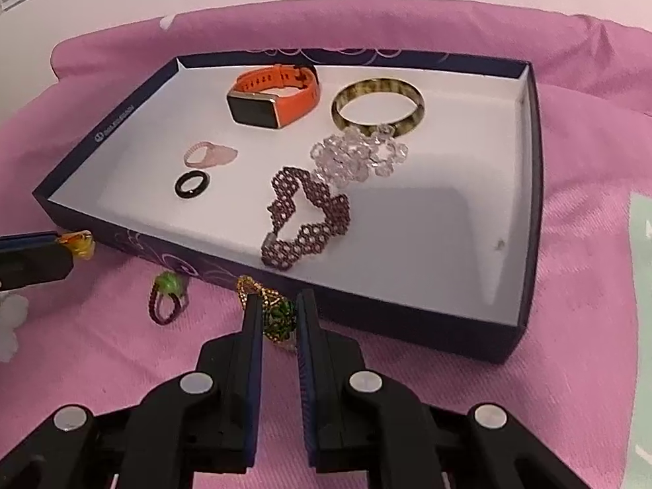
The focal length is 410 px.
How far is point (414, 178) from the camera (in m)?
0.21
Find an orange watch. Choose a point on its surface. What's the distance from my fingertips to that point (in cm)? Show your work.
Where the fingertips would meet: at (279, 317), depth ≈ 12.9 cm
Orange watch: at (249, 98), depth ≈ 26.8 cm
Forward = object depth - fingertip depth = 26.8 - 12.9 = 13.9 cm
Right of the fingertips ≈ -1.9 cm
Down from the fingertips ≈ -10.9 cm
Straight-line distance = √(forward² + right² + down²) = √(13.9² + (-1.9)² + (-10.9)²) = 17.8 cm
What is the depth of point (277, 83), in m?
0.31
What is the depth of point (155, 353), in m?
0.18
